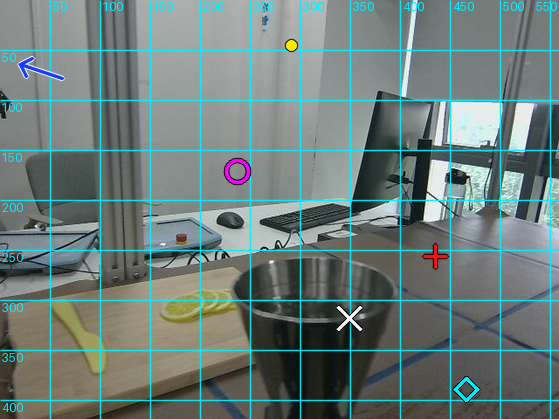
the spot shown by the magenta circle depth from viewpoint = 120.2 inches
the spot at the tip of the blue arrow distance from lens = 81.8 inches
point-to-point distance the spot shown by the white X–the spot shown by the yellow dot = 104.9 inches
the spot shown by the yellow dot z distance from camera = 100.1 inches
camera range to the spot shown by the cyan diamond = 17.7 inches
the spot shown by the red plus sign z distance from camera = 34.9 inches
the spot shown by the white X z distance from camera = 4.0 inches
